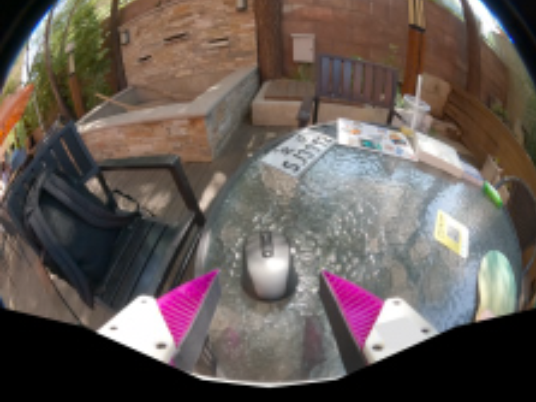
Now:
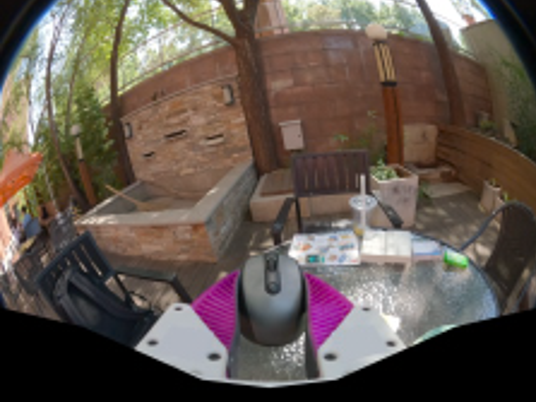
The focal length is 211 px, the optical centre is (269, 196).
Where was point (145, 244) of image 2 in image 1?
[133, 145]
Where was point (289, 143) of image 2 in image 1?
[299, 54]
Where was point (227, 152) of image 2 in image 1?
[230, 56]
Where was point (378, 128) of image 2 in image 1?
[393, 65]
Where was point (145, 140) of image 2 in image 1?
[142, 45]
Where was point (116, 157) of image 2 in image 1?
[109, 65]
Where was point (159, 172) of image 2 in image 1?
[154, 75]
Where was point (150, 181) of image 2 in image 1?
[142, 86]
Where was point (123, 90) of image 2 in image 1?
[125, 3]
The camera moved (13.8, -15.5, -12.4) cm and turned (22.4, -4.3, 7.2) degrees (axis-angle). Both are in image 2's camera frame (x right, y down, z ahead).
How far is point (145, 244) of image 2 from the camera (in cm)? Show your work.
Match in image 1: (133, 145)
Lens distortion: too large to triangulate
Depth by eye ≈ 190.2 cm
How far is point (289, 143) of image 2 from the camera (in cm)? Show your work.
Match in image 1: (299, 54)
Lens distortion: too large to triangulate
Depth by eye ≈ 325.3 cm
